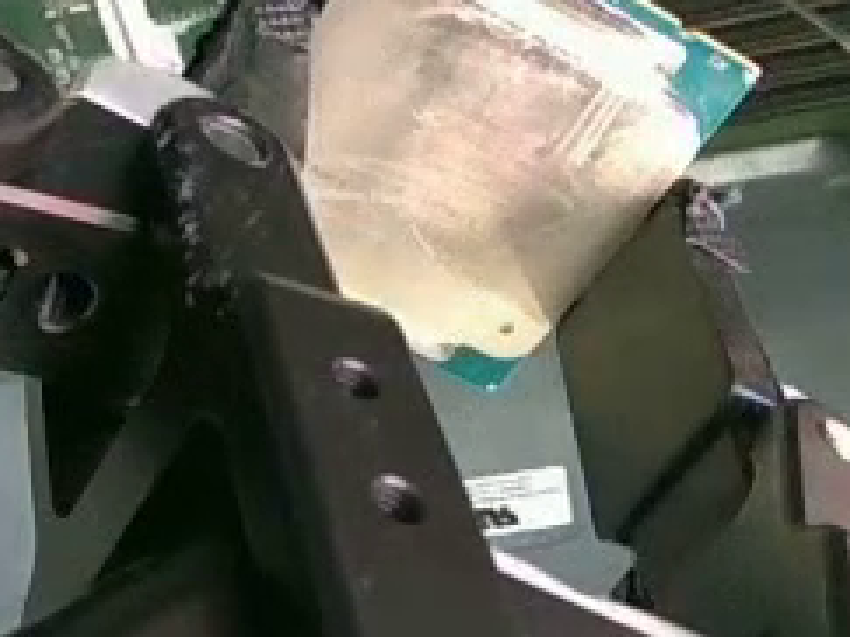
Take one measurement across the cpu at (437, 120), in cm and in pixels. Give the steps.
Real span ≈ 4.0 cm
Edges: (310, 47), (628, 231)
Span in pixels = sqrt((628 - 310)^2 + (231 - 47)^2) = 367 px
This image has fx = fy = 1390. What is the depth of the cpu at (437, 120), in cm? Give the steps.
Distance from the camera = focal length * real span / span in pixels = 1390 * 4.0 / 367 = 15.1 cm
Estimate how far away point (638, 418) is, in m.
0.14
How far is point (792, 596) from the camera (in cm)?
9.8
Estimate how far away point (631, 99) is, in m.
0.14
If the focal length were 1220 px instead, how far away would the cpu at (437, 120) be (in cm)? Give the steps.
Distance from the camera = focal length * real span / span in pixels = 1220 * 4.0 / 367 = 13.3 cm
